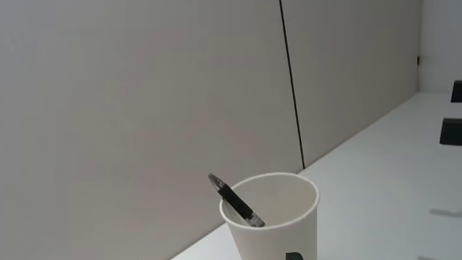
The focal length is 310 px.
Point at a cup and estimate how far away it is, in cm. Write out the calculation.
Position in the image: (271, 241)
Opposite edges: (234, 242), (316, 242)
Apparent span = 316 − 234 = 82 px
Actual span ≈ 7.1 cm
Depth = focal length × actual span / apparent span = 310 × 7.1 / 82 = 26.8 cm
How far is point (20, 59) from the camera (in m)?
0.28
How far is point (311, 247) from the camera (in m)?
0.27
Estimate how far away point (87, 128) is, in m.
0.33
